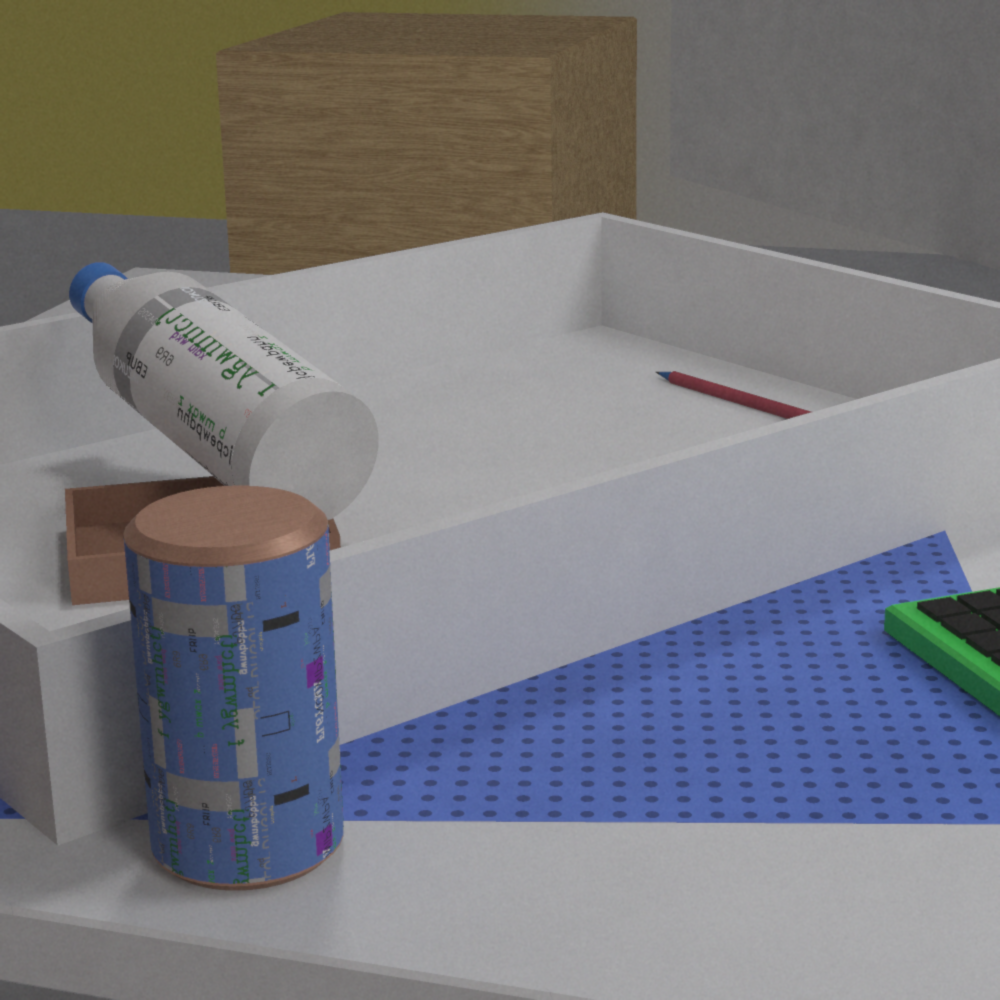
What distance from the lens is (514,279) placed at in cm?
128.3

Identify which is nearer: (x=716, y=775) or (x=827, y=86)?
(x=716, y=775)

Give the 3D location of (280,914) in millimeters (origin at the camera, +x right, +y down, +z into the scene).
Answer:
(-71, 135, 663)

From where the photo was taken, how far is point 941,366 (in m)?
1.12

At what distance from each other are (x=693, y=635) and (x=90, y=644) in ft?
0.92

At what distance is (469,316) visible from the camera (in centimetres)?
126.8

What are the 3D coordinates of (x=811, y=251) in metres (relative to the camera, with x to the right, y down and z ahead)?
(0.805, -0.642, 5.277)

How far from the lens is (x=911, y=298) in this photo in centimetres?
112.4

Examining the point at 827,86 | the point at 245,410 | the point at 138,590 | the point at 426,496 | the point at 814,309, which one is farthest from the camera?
the point at 827,86

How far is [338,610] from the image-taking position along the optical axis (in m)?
0.76

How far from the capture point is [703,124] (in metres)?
6.08

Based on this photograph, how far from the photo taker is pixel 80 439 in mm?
1119

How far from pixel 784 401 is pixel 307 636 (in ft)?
1.88

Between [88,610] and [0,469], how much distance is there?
8.41 inches

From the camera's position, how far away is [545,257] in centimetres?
129.4

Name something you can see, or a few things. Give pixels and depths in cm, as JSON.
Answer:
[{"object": "can", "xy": [236, 684], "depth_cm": 64.8}, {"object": "pen", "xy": [733, 395], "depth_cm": 116.7}]

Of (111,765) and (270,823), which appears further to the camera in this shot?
(111,765)

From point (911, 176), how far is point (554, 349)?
4188mm
